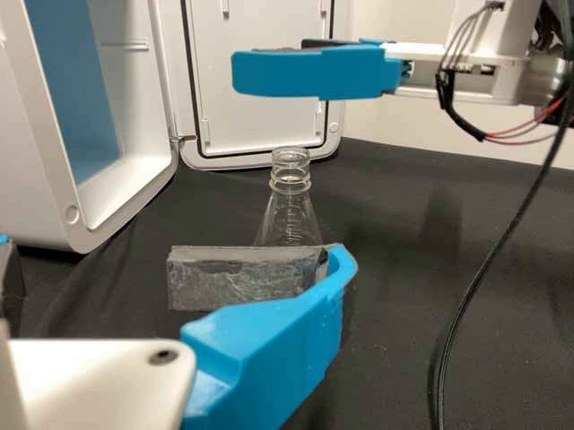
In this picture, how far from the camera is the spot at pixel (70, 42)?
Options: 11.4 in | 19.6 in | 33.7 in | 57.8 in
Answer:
19.6 in
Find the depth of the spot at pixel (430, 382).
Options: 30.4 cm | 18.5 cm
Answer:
30.4 cm
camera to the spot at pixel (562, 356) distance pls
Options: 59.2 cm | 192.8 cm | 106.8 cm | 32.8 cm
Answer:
32.8 cm
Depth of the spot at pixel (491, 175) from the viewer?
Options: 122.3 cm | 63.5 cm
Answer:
63.5 cm
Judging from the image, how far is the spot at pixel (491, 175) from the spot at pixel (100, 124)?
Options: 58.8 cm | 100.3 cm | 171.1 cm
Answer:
58.8 cm
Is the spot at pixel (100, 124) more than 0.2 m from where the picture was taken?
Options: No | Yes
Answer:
Yes
